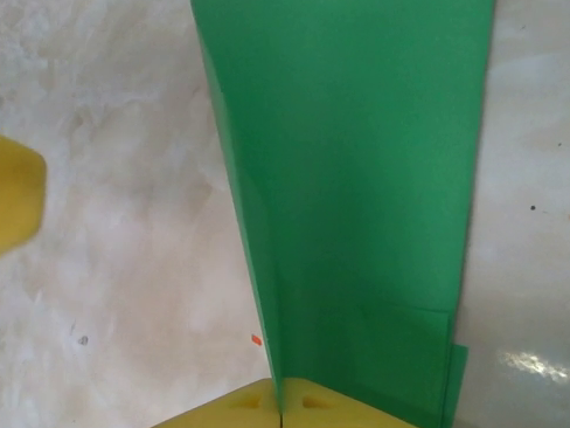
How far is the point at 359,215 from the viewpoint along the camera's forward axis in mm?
112

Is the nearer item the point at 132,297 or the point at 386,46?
the point at 386,46

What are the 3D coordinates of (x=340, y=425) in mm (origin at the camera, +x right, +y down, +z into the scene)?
(9, 33, 70)

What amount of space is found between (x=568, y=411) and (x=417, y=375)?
0.027 metres

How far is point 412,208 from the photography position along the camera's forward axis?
0.344 ft

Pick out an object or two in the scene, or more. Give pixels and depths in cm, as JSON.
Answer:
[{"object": "green paper", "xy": [363, 177], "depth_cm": 11.4}]

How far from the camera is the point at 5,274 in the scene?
0.218m

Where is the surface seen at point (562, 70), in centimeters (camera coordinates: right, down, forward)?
(5.9, -3.0, 9.8)

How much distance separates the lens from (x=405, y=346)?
9.7 centimetres

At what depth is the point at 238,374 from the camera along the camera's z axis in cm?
12.1

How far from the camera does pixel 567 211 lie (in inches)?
3.50

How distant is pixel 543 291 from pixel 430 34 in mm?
66

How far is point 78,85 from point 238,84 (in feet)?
0.422

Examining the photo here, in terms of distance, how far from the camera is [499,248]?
0.094m

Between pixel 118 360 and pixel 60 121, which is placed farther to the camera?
pixel 60 121

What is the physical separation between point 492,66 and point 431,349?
66mm

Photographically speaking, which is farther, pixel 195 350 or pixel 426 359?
pixel 195 350

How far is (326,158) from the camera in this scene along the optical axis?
4.78 inches
